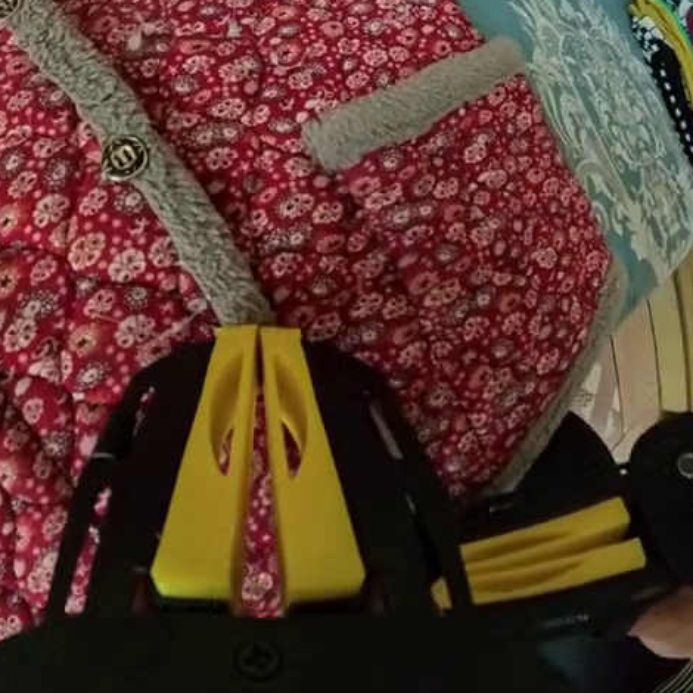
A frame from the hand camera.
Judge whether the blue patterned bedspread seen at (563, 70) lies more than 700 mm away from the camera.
No
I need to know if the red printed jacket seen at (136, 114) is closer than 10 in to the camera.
Yes
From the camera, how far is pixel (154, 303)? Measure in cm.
17.3 cm.
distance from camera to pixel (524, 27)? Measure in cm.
It's 35.1 cm away.
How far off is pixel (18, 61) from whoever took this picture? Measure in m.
Roughly 0.139 m.
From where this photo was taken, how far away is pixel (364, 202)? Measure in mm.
222 mm from the camera.
